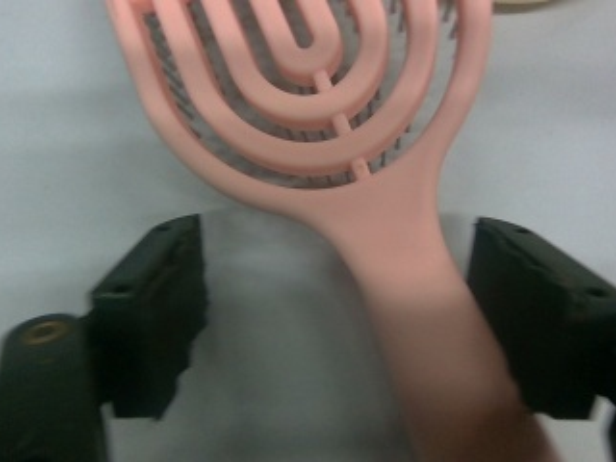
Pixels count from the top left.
Input: Quick one: depth of the spot at 384,212 in centimeters? A rough figure will do.
Output: ~8 cm
Input: Quick one: depth of the spot at 574,133 in centimeters? A rough figure will do.
Output: ~12 cm
Input: Quick one: depth of the spot at 482,387 in centimeters? A rough figure will do.
Output: ~7 cm
